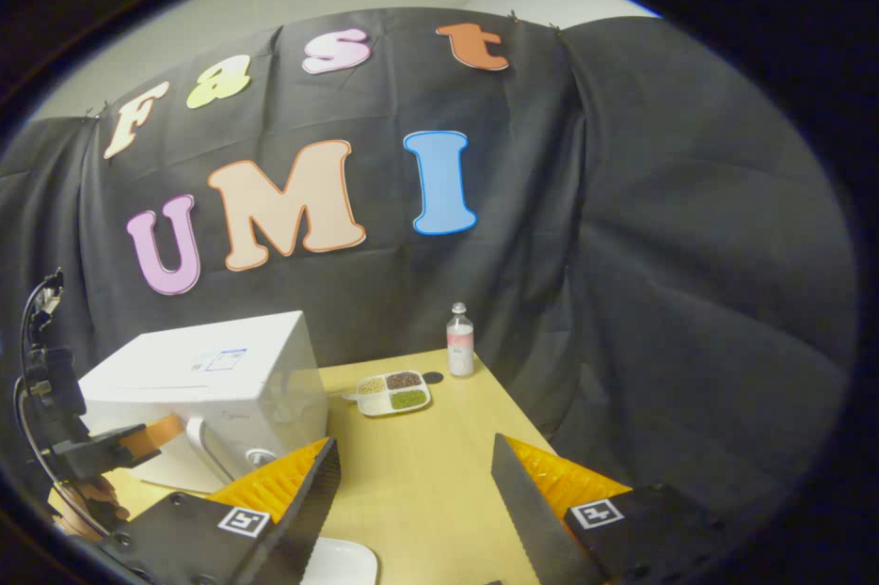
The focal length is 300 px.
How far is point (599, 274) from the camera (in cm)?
68.5
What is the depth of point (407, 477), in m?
0.417
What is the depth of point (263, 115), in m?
0.520
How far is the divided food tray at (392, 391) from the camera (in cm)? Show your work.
Real span ~ 17.4 cm
Edge pixels: (350, 400), (429, 388)
Span in the image = sqrt((429 - 350)**2 + (400 - 388)**2) = 80 px
Depth = focal length * real span / span in the image = 300 * 17.4 / 80 = 65.2 cm
